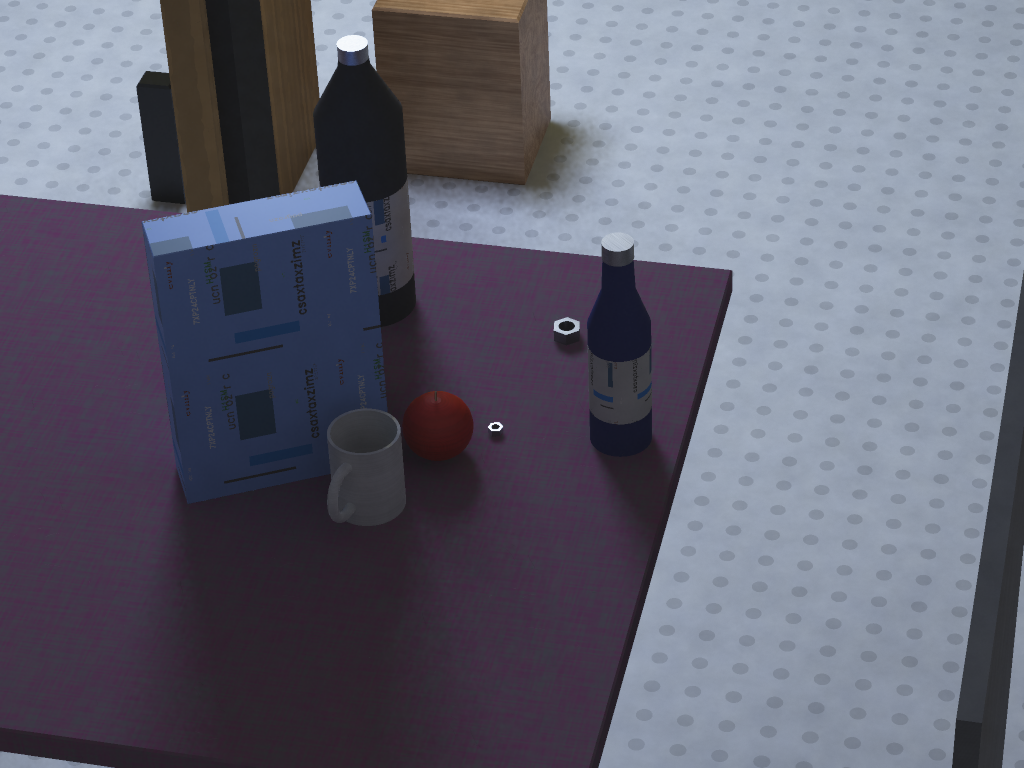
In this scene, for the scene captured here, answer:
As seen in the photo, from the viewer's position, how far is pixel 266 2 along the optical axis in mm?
4283

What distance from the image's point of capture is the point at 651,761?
3.536 m

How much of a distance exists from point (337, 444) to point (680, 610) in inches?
45.27

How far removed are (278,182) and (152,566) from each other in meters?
1.743

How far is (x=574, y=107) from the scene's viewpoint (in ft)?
15.428

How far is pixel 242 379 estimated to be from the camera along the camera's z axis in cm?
265.1

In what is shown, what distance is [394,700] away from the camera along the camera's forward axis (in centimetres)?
250.4

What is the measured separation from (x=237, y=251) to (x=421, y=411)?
0.268 metres

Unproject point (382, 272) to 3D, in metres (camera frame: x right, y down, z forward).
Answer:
(-0.130, -0.112, 2.889)

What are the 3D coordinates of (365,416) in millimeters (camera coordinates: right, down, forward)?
(-137, 30, 2690)

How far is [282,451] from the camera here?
271.5cm

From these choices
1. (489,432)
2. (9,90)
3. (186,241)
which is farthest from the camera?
(9,90)

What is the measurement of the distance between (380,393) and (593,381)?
7.92 inches

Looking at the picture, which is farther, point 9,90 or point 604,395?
point 9,90

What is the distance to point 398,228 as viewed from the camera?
2.871 meters

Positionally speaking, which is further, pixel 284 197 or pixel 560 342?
pixel 560 342

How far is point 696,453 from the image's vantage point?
3997 millimetres

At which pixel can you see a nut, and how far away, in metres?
(566,331), 2.889 metres
